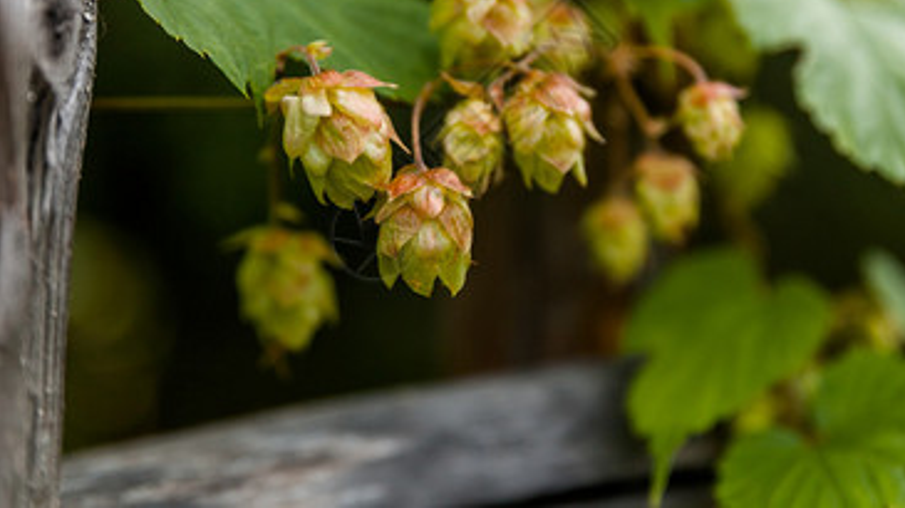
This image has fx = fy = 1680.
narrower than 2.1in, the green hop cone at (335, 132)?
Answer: Yes.
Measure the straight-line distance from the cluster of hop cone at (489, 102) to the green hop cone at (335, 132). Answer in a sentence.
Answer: I get 1.6in.
